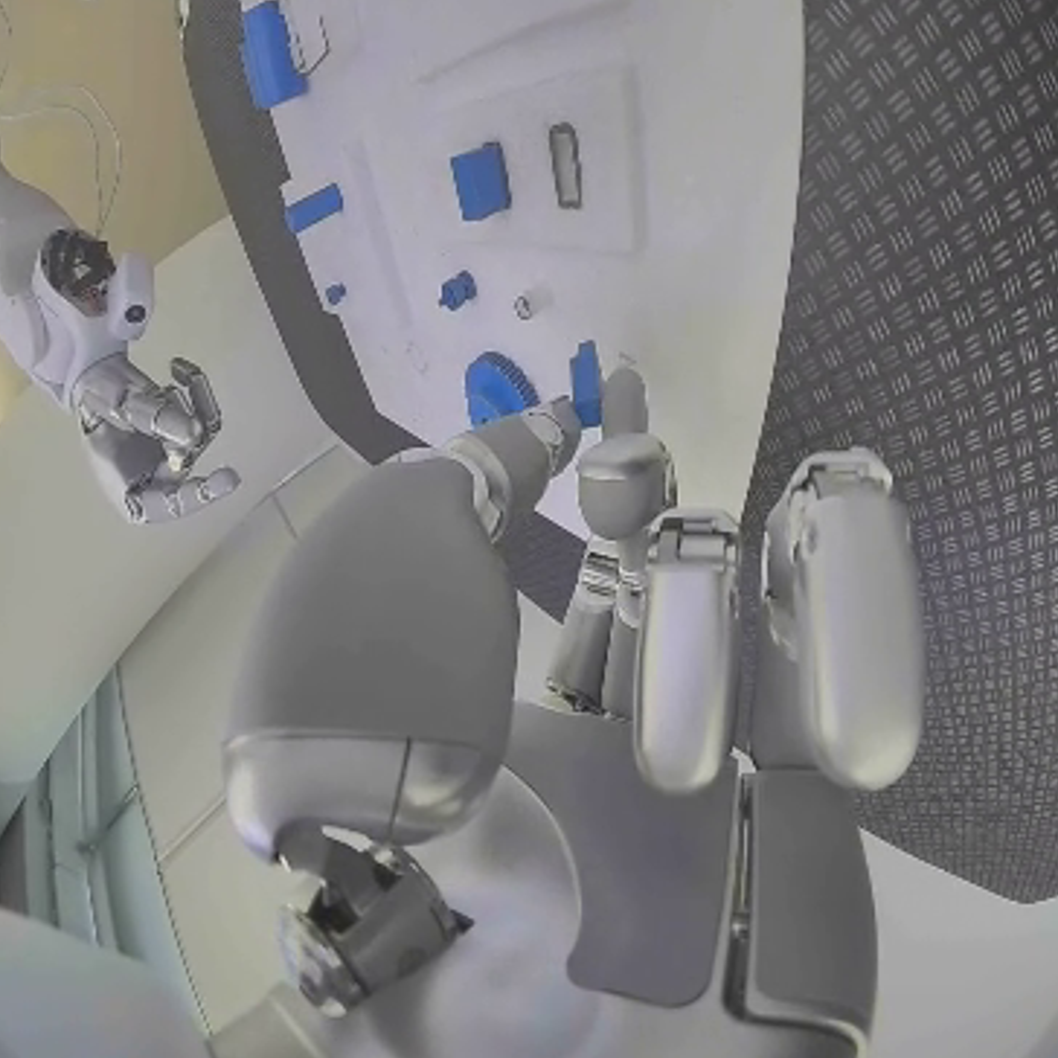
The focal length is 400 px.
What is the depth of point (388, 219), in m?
0.21
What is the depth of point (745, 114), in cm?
7.9
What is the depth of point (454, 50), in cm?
11.6
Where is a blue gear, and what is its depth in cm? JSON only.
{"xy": [495, 385], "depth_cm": 21.4}
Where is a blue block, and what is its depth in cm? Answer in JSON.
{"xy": [481, 175], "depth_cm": 13.0}
